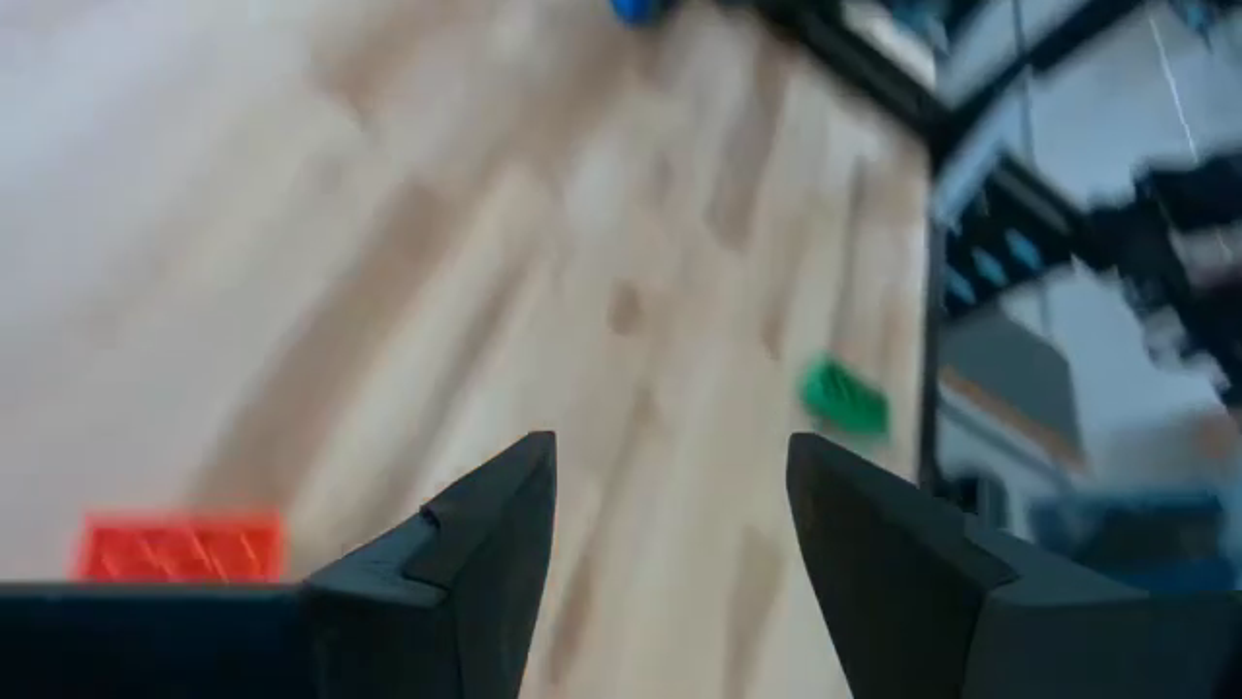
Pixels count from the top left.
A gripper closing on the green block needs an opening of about 4 centimetres.
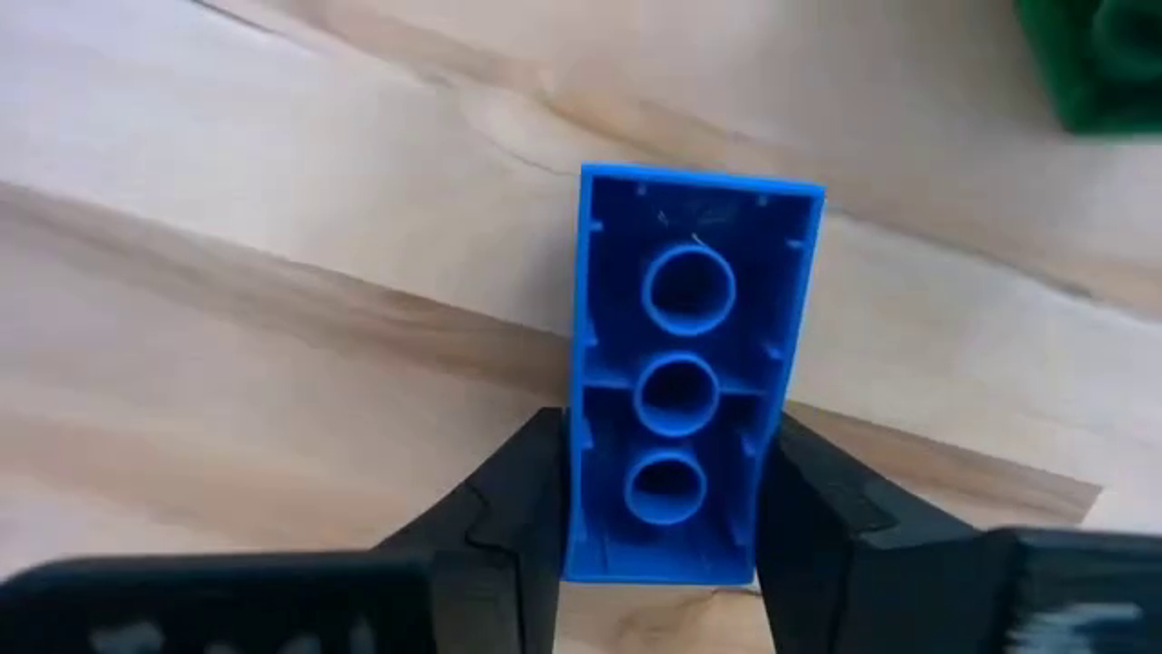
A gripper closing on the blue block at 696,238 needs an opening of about 3 centimetres.
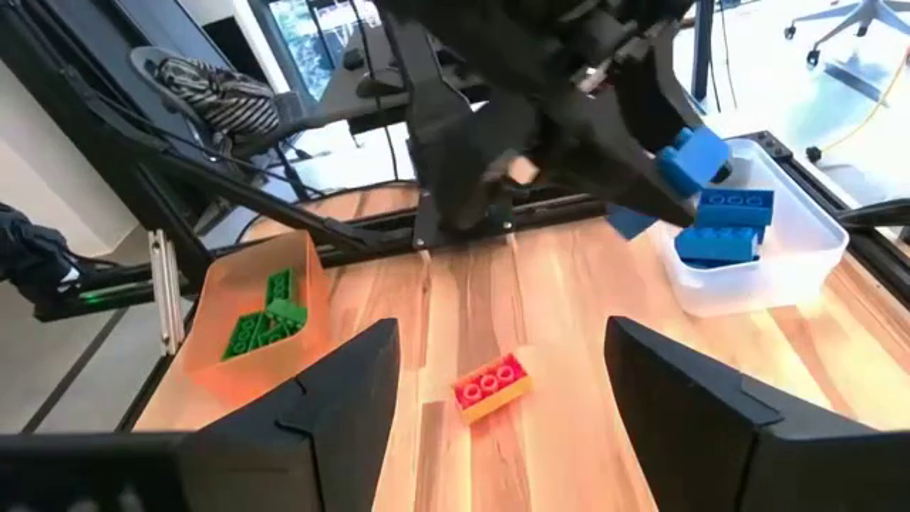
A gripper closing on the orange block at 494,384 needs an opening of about 4 centimetres.
